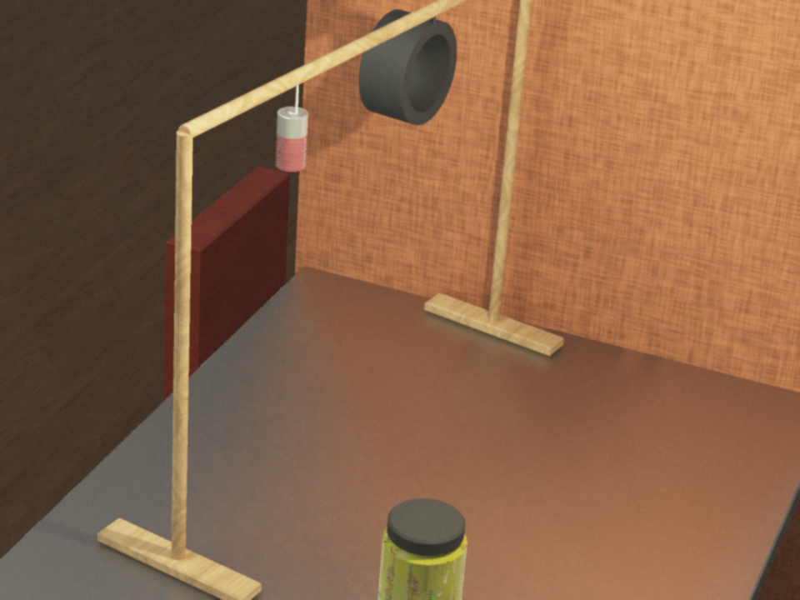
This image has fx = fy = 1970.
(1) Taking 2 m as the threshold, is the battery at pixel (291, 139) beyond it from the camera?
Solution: no
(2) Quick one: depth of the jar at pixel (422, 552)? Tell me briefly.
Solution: Close to 1.55 m.
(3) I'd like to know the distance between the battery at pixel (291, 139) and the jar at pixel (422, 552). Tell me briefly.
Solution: Around 0.38 m.
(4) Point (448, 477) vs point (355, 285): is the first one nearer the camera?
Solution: yes
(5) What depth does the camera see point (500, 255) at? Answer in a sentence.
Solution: That's 2.12 m.
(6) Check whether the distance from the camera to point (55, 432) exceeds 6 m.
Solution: no
